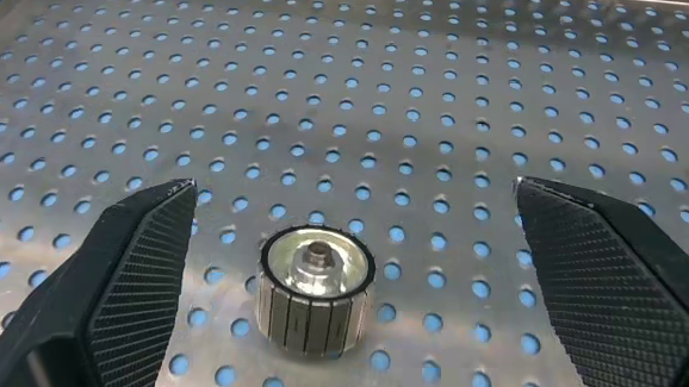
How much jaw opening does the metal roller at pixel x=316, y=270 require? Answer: about 3.5 centimeters
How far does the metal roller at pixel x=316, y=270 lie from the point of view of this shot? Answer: about 14.6 centimeters
